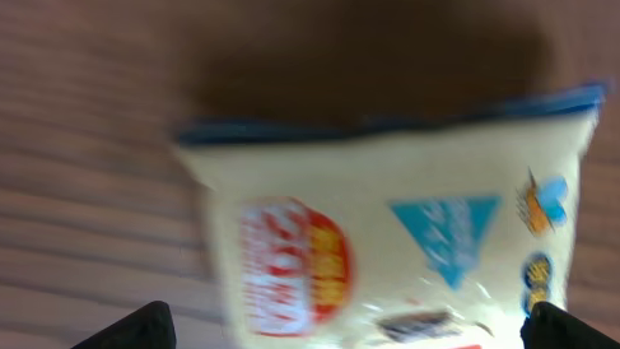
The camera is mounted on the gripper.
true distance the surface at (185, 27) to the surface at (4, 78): 6.2 cm
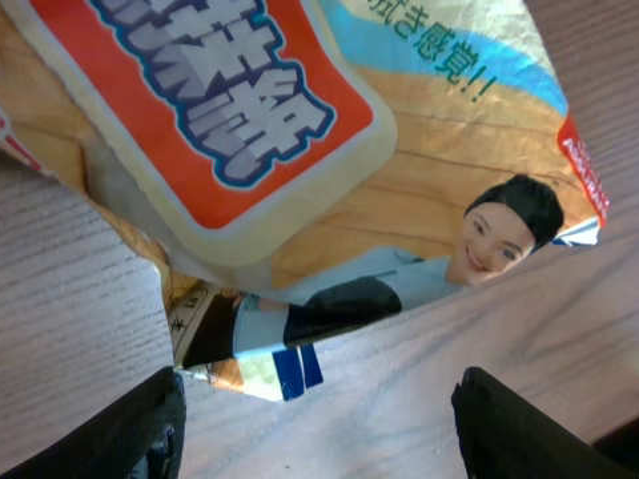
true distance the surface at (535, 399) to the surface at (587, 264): 9.6 cm
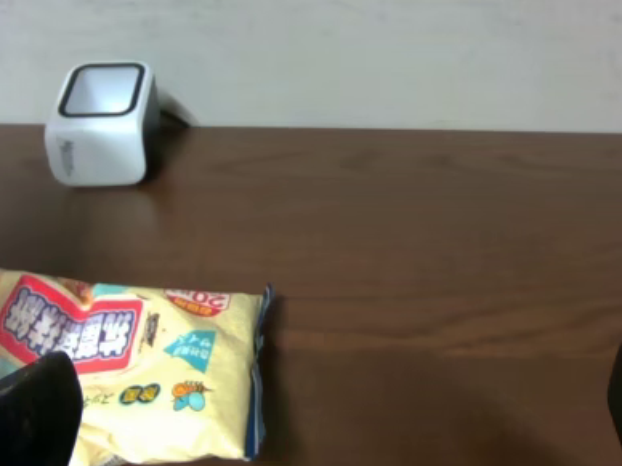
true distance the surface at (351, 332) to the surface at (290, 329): 3.8 cm
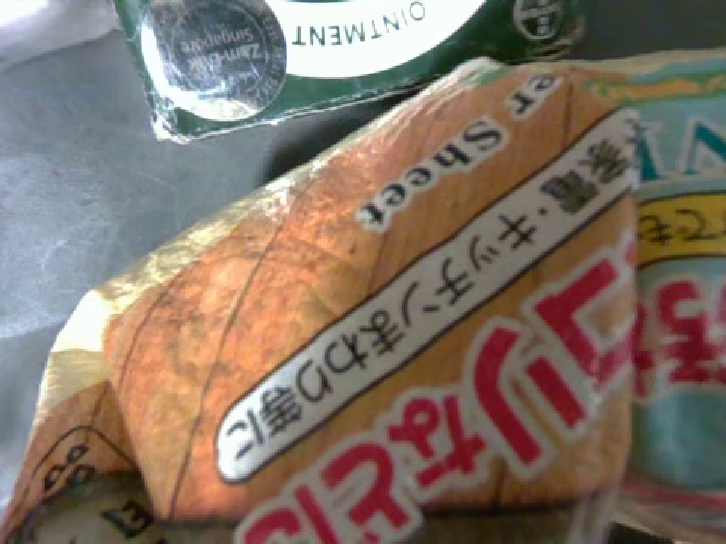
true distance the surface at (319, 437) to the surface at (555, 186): 4.8 cm
